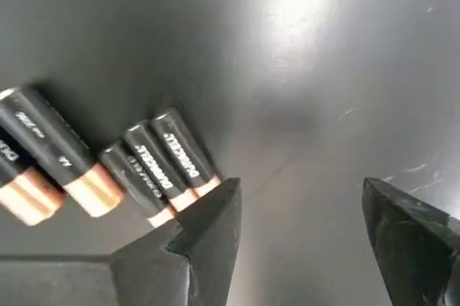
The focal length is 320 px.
How should I move — left/right, up/down — so the gripper aims at the Duracell battery at pixel (19, 107)? (Unit: inches)
Answer:
Left 3.5 inches; up 1.2 inches.
